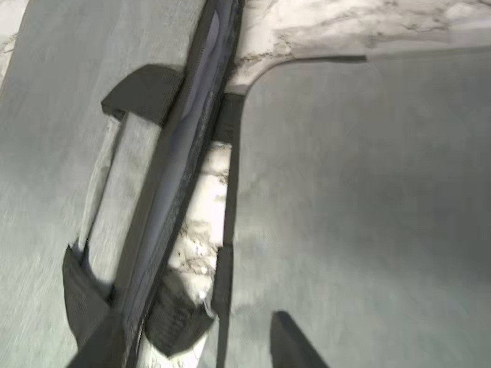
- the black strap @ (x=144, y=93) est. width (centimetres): 3.5
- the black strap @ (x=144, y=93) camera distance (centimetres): 21.2
